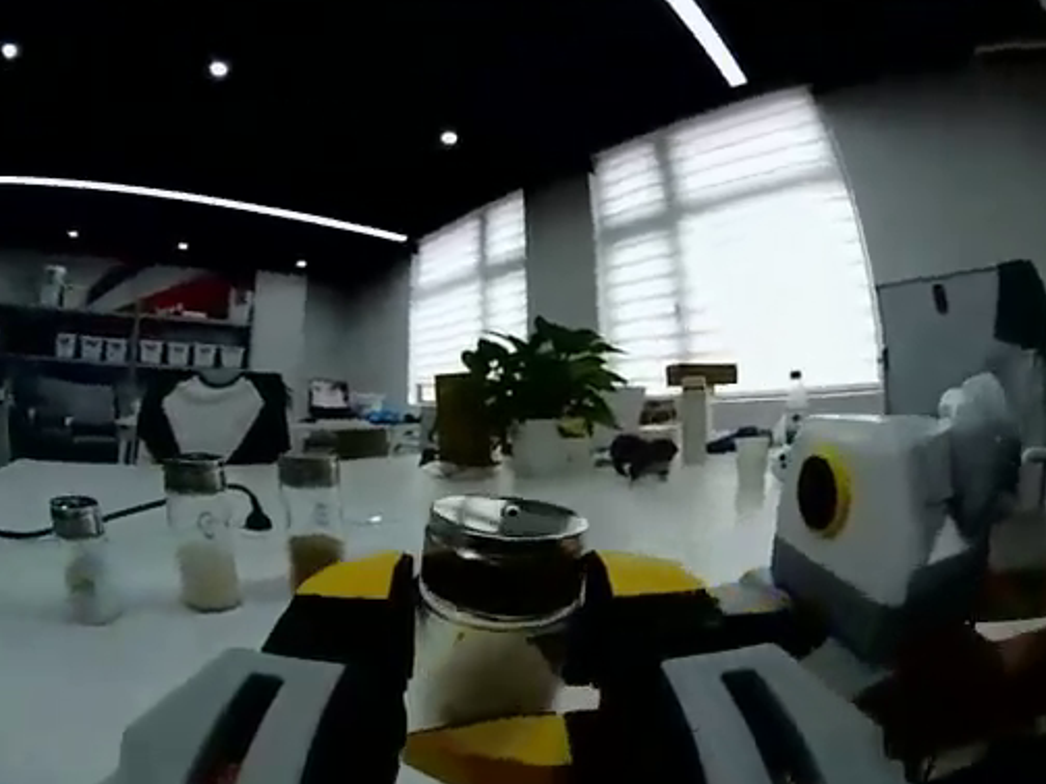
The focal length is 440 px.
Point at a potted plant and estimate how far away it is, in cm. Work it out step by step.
Pixel: (546, 382)
Edges: (489, 418), (607, 368)
Apparent span = sqrt((607 - 489)^2 + (418 - 368)^2) = 128 px
True span: about 29.5 cm
Depth = focal length * true span / apparent span = 440 * 29.5 / 128 = 101.4 cm
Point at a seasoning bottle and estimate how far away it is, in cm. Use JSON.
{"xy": [191, 476], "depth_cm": 25.0}
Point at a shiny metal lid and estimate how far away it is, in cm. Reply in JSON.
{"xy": [501, 558], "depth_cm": 9.0}
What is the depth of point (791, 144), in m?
1.850
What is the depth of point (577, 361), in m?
0.971
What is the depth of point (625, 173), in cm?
272.3
